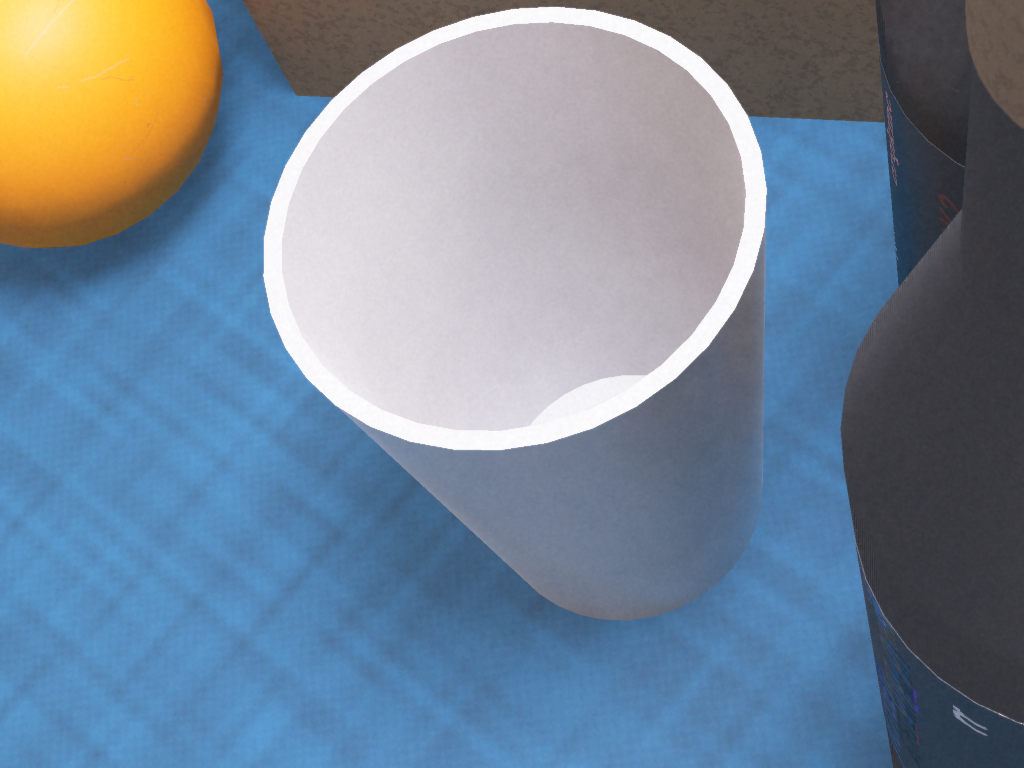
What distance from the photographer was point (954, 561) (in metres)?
0.196

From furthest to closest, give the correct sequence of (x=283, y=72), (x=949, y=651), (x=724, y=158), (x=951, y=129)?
(x=283, y=72) > (x=724, y=158) > (x=951, y=129) > (x=949, y=651)

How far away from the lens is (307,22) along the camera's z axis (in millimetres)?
407

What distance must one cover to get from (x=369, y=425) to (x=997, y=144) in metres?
0.135

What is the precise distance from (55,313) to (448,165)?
0.472 ft

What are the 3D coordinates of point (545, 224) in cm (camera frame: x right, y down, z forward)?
(0.6, -2.9, 33.6)

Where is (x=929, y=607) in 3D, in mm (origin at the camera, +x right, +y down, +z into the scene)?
(46, 25, 204)

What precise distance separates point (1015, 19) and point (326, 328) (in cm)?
17.8

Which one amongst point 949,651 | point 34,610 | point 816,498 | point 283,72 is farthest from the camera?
point 283,72

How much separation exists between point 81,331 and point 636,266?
0.471 feet

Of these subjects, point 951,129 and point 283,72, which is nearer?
point 951,129

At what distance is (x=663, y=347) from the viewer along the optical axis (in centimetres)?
36.5

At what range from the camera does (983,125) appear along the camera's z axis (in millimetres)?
150

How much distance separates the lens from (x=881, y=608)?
0.228 meters

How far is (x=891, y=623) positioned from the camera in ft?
0.744

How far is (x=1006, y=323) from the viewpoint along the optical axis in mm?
168

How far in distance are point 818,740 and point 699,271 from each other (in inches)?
3.53

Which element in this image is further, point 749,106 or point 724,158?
point 749,106

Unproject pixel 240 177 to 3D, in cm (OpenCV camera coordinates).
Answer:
(-6.3, -4.8, 42.9)

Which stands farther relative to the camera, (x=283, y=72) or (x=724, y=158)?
(x=283, y=72)

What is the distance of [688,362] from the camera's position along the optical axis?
260 millimetres

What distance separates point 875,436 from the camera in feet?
0.666

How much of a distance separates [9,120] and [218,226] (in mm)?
64
